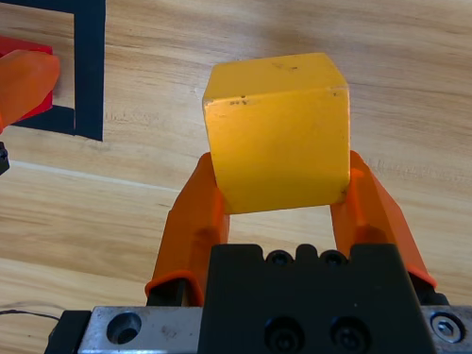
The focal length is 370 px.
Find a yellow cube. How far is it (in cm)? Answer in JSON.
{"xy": [278, 111], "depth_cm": 11.1}
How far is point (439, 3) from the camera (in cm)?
21.4
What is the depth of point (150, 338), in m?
0.074
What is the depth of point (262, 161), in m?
0.118
